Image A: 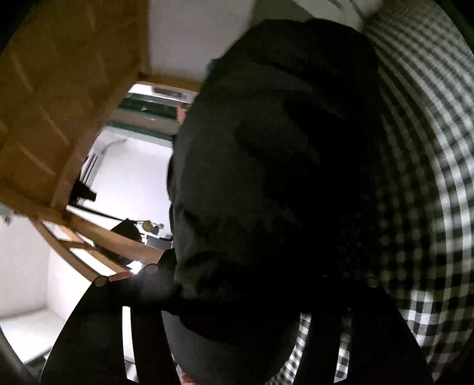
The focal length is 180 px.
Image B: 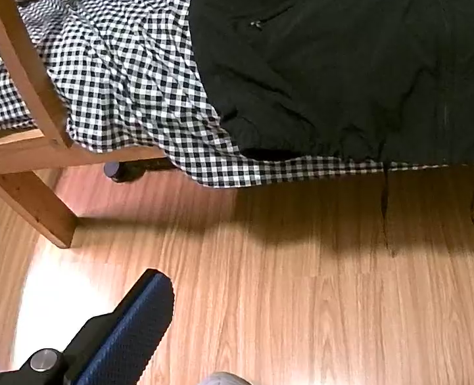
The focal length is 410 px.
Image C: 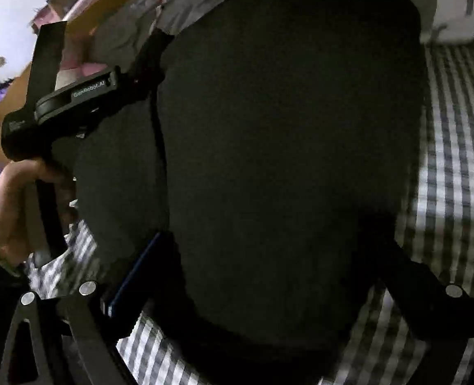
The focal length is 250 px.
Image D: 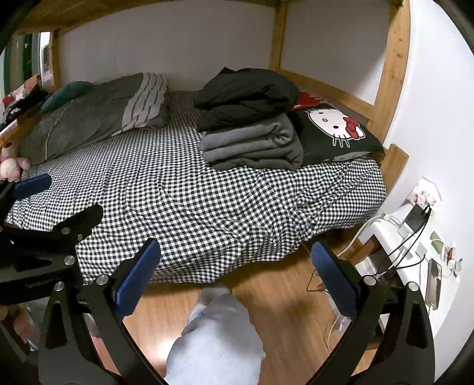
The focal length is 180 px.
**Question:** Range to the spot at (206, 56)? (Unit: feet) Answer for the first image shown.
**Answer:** ~3.1 ft

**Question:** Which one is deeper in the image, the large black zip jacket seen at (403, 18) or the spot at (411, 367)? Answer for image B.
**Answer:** the spot at (411, 367)

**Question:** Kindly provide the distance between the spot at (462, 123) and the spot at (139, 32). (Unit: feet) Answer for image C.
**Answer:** ~2.2 ft

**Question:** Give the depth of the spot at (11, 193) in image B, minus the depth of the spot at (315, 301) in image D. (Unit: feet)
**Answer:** 0.5 ft

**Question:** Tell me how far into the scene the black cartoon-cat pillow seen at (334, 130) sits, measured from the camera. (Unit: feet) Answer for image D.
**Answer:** ~2.0 ft

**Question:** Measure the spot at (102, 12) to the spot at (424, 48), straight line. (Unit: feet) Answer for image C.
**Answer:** ~3.3 ft

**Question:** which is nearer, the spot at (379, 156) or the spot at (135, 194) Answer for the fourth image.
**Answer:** the spot at (135, 194)

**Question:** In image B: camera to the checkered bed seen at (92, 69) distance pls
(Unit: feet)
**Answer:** ~1.7 ft

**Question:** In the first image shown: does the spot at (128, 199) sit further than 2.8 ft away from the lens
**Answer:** yes

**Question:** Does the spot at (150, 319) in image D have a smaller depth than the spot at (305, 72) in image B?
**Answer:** no

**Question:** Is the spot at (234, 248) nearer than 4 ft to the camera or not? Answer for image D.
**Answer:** yes

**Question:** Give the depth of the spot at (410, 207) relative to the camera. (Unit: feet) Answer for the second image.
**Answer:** ~2.3 ft

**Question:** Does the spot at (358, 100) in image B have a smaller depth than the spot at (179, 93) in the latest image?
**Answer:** yes

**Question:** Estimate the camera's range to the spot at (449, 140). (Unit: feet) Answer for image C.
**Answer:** ~0.5 ft

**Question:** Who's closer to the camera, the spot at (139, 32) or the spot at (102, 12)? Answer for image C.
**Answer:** the spot at (139, 32)

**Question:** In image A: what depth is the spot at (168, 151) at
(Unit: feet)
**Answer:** ~7.4 ft

